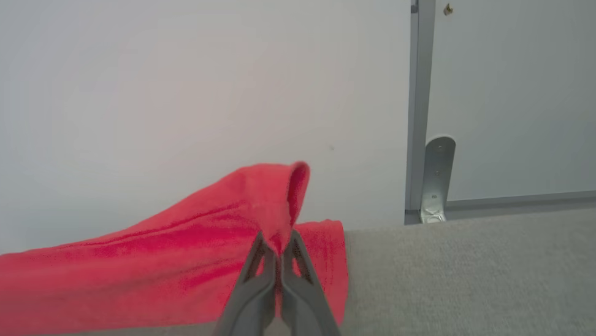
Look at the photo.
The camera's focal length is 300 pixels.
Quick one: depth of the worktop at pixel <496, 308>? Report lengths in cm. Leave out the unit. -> 21.5
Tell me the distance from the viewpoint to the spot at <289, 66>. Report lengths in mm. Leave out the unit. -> 346
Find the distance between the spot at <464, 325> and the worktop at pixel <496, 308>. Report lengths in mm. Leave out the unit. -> 28
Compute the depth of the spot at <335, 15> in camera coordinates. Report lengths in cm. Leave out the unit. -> 31.0
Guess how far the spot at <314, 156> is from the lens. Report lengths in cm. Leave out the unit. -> 43.8
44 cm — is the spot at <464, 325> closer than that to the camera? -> Yes
